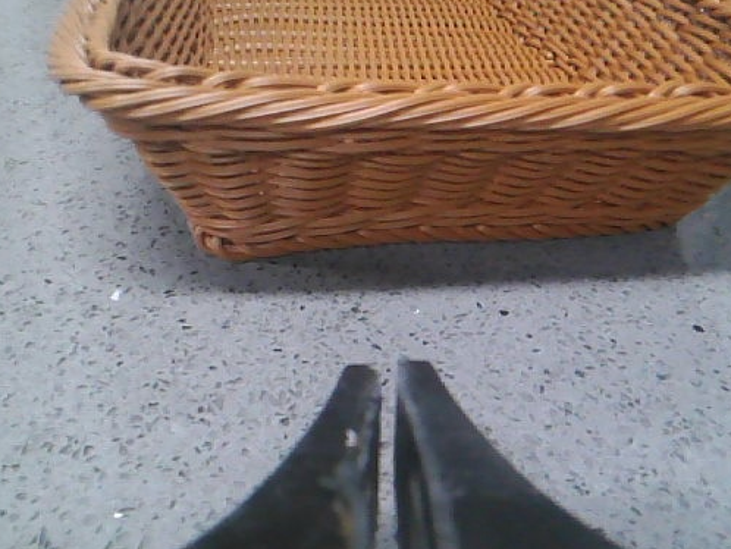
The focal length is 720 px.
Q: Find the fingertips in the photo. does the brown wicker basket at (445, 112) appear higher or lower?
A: higher
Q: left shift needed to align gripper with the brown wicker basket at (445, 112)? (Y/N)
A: N
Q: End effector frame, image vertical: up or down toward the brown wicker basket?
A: up
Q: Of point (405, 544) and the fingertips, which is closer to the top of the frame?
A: the fingertips
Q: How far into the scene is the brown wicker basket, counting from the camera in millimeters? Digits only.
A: 180
